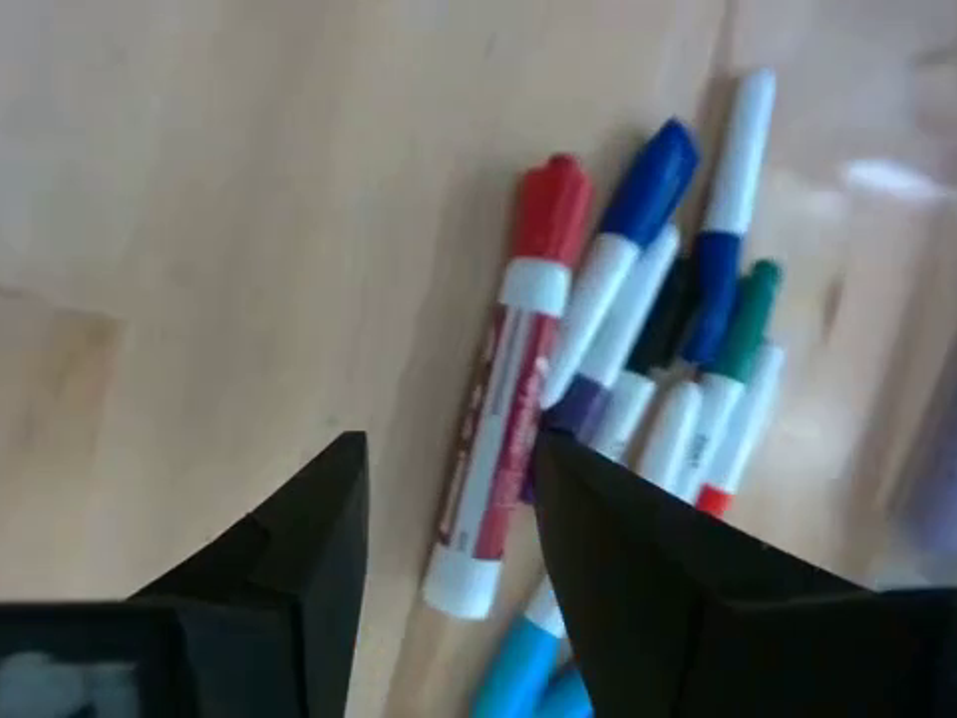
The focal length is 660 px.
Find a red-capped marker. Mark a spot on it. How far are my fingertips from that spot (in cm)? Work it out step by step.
Where the fingertips would meet: pixel (465, 470), depth ~ 10.9 cm
Red-capped marker: pixel (499, 421), depth ~ 16.3 cm
Ahead = object depth - fingertip depth = 16.3 - 10.9 = 5.4 cm
Right of the fingertips ~ 1.4 cm
Down from the fingertips ~ -0.3 cm
Straight-line distance = sqrt(ahead**2 + right**2 + down**2) = sqrt(5.4**2 + 1.4**2 + (-0.3)**2) = 5.6 cm
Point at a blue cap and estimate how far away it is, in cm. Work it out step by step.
Pixel: (650, 190)
Edges: (624, 233), (687, 129)
Size in the image = sqrt((687 - 624)**2 + (233 - 129)**2) = 122 px
Actual size ~ 3.4 cm
Depth = focal length * actual size / size in the image = 660 * 3.4 / 122 = 18.4 cm
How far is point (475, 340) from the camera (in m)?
0.17
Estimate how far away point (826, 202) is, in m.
0.21
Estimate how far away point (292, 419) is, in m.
0.16
